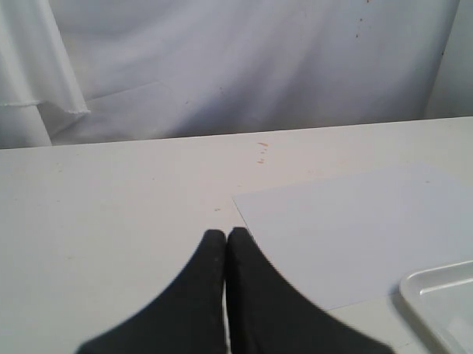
Tell me how far the end effector's fingertips are from the paper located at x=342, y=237. Use a full sentence. -> Measured from the fingertips, the paper is 349 mm away.
